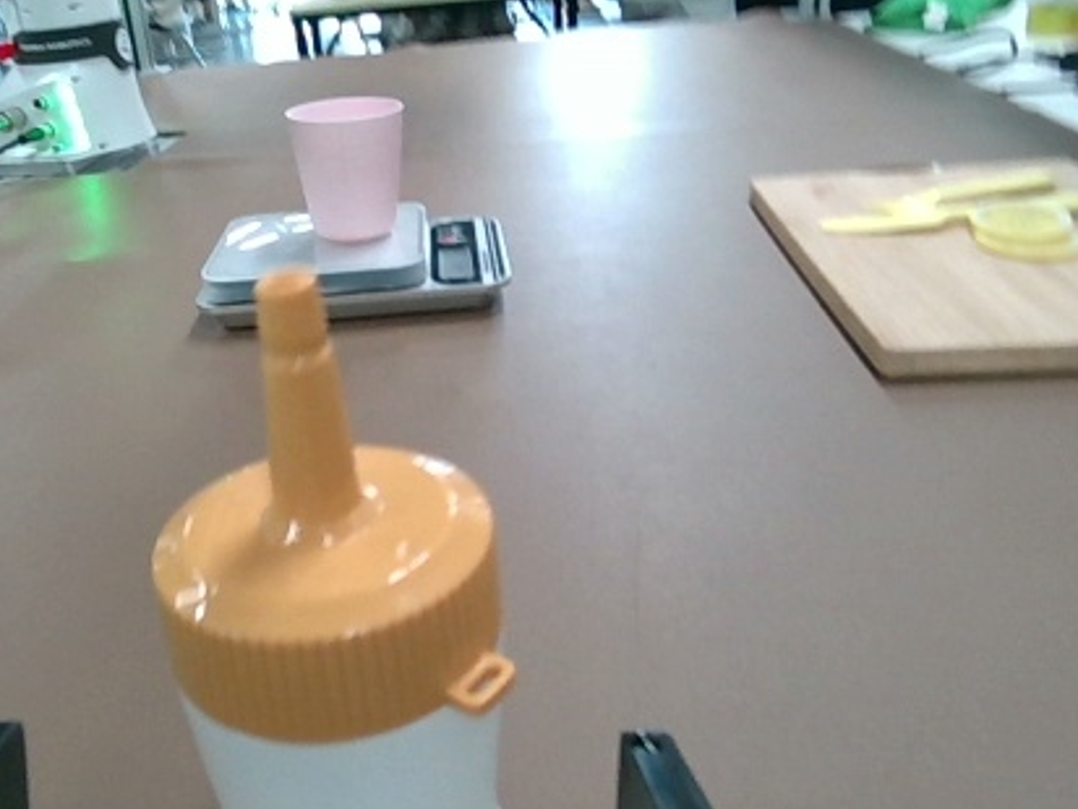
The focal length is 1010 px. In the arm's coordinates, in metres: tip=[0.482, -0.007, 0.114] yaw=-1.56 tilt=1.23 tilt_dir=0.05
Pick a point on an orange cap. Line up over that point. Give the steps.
Orange cap: at (330, 598)
Where the gripper would land: (331, 750)
Offset right in the image ≈ 0.006 m
Offset up in the image ≈ -0.012 m (as if seen from straight overhead; perspective puts the point's pixel above the landing spot)
Image right, in the arm's axes = (cos(yaw), sin(yaw)) = (cos(-1.56), sin(-1.56)) = (0.011, -1.000)
Image up, in the arm's axes = (-sin(yaw), cos(yaw)) = (1.000, 0.011)
Move = offset right × image right + offset up × image up = 0.006 × (0.011, -1.000) + (-0.012) × (1.000, 0.011) = (-0.012, -0.006) m
Goal = tip + move = (0.482, -0.007) + (-0.012, -0.006) = (0.470, -0.013) m
Distance to move = √((-0.012)² + (-0.006)²) = 0.013 m
Already lined up (within 0.02 m)? 0.013 < 0.02, so yes
